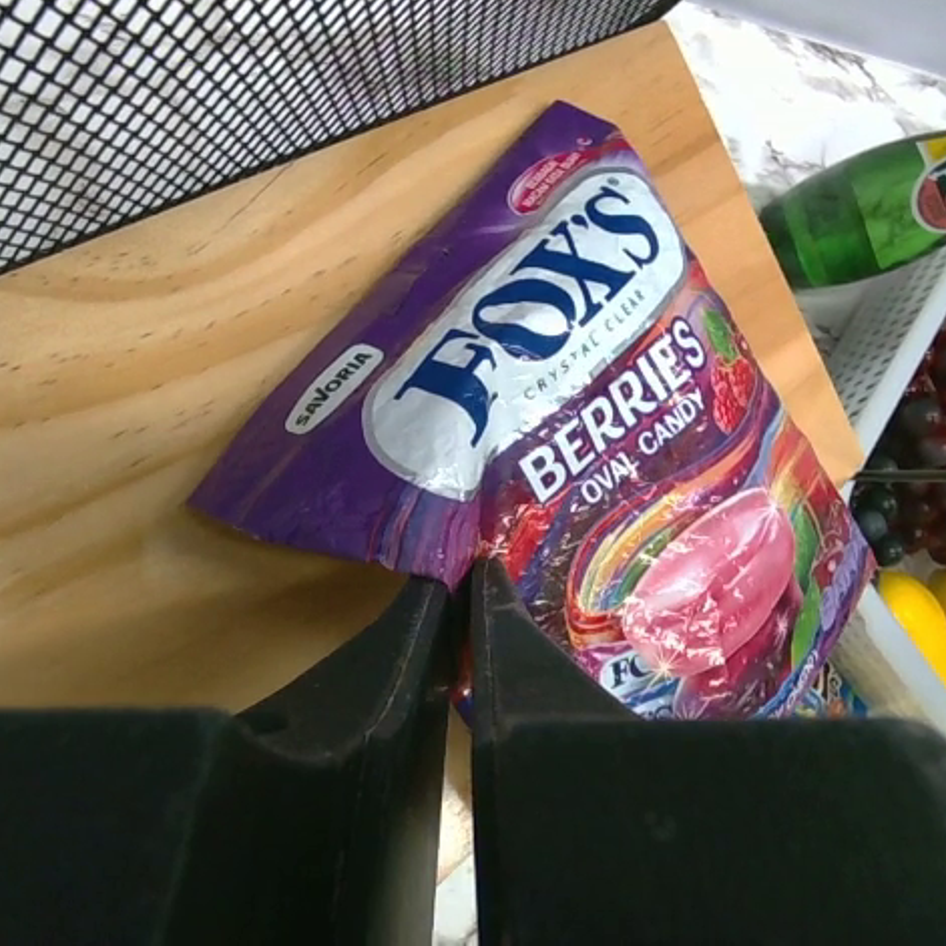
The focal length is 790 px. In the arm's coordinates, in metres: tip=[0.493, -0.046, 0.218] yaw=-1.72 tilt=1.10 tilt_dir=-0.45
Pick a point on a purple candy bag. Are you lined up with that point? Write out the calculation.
Purple candy bag: pixel (545, 398)
Where the gripper would land, going straight down: (405, 574)
Gap right in the image ≈ 0.014 m
Gap up in the image ≈ 0.033 m
Image right, in the arm's axes = (cos(yaw), sin(yaw)) = (cos(-1.72), sin(-1.72)) = (-0.149, -0.989)
Image up, in the arm's axes = (-sin(yaw), cos(yaw)) = (0.989, -0.149)
Move = gap right · image right + gap up · image up = 0.014 · (-0.149, -0.989) + 0.033 · (0.989, -0.149) = (0.031, -0.019) m
Goal = tip + move = (0.493, -0.046) + (0.031, -0.019) = (0.524, -0.065) m
Length of the move = √(0.031² + (-0.019)²) = 0.036 m
Lined up (within 0.02 m)? 0.036 ≥ 0.02, so no
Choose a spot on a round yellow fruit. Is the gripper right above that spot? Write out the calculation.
Round yellow fruit: pixel (906, 595)
Where the gripper would land, going straight down: (405, 574)
Gap right in the image ≈ 0.344 m
Gap up in the image ≈ -0.009 m
Image right, in the arm's axes = (cos(yaw), sin(yaw)) = (cos(-1.72), sin(-1.72)) = (-0.149, -0.989)
Image up, in the arm's axes = (-sin(yaw), cos(yaw)) = (0.989, -0.149)
Move = gap right · image right + gap up · image up = 0.344 · (-0.149, -0.989) + (-0.009) · (0.989, -0.149) = (-0.060, -0.339) m
Goal = tip + move = (0.493, -0.046) + (-0.060, -0.339) = (0.433, -0.385) m
Length of the move = √((-0.060)² + (-0.339)²) = 0.344 m
Lined up (within 0.02 m)? 0.344 ≥ 0.02, so no
